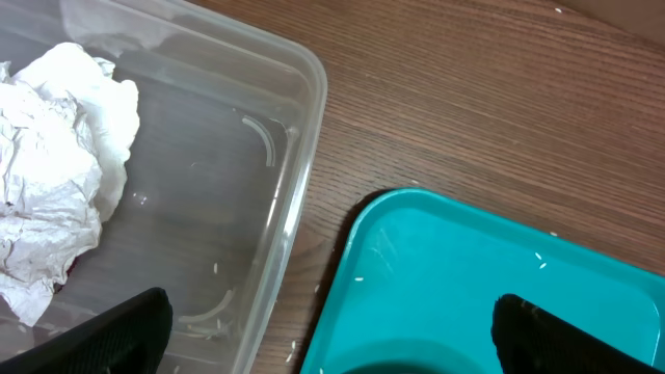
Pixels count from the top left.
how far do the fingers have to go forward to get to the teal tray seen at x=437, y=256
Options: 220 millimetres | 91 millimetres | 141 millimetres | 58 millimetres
141 millimetres
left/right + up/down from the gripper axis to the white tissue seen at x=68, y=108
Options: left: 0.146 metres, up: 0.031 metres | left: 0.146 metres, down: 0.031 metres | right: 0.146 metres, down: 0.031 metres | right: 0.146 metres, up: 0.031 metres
left: 0.146 metres, up: 0.031 metres
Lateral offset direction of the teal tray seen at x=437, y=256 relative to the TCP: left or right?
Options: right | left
right
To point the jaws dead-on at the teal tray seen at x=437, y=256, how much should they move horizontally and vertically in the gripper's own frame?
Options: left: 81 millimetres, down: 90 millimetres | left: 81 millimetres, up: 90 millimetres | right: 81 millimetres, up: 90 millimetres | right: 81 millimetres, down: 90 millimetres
right: 81 millimetres, down: 90 millimetres
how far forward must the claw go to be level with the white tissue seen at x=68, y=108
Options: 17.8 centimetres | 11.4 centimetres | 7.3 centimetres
11.4 centimetres
